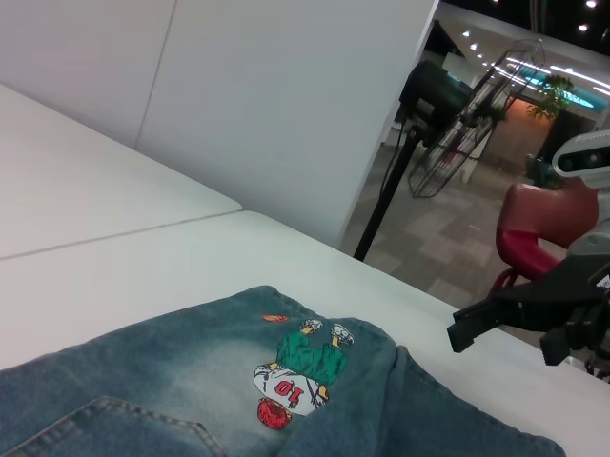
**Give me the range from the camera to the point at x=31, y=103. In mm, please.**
1025

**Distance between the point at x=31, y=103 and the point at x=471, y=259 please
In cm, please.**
319.9

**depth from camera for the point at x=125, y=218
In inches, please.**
26.3

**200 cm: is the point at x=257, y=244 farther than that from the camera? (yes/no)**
No

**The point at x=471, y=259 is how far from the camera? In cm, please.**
377.4

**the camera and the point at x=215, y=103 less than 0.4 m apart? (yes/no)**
No

